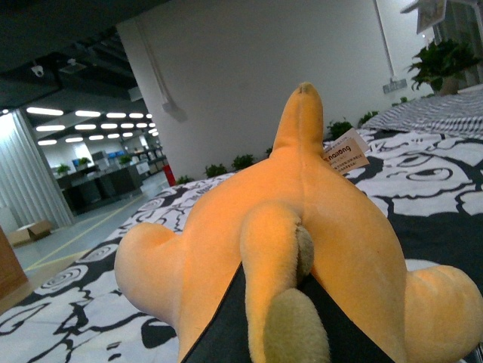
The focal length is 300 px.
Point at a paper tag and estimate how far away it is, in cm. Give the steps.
Pixel: (346, 156)
Opposite edges: (337, 144), (351, 169)
Span in pixels = sqrt((351 - 337)**2 + (169 - 144)**2) = 29 px
Real span ~ 1.8 cm
Distance from the camera = focal length * real span / span in pixels = 300 * 1.8 / 29 = 18.6 cm
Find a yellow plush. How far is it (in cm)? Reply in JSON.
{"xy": [289, 218], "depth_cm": 8.1}
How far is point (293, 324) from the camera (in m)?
0.065
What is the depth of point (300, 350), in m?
0.062
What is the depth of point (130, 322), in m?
0.435
